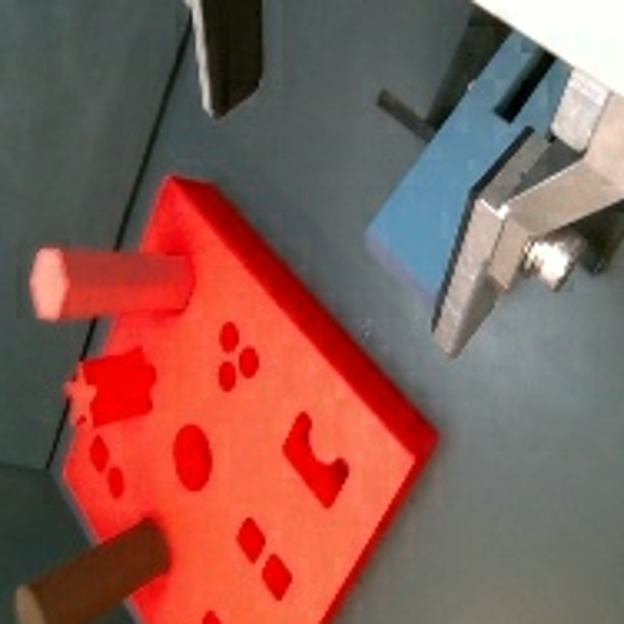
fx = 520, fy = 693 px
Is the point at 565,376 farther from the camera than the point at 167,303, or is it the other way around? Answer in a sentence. Of the point at 565,376 and the point at 167,303, the one with the larger depth is the point at 167,303.
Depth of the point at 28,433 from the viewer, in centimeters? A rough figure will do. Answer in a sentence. Measured from the camera, the point at 28,433 is 52 centimeters away.
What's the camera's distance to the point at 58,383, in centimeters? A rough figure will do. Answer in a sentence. The point at 58,383 appears at a camera distance of 51 centimeters.
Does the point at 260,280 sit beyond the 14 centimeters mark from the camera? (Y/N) Y
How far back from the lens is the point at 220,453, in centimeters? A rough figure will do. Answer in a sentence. The depth at the point at 220,453 is 36 centimeters.
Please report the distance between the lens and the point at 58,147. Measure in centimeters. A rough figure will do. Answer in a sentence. The depth at the point at 58,147 is 43 centimeters.
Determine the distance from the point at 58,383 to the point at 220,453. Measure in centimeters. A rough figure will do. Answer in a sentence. As the crow flies, the point at 58,383 to the point at 220,453 is 24 centimeters.
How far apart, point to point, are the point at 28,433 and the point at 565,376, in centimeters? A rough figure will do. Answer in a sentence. The distance of the point at 28,433 from the point at 565,376 is about 49 centimeters.
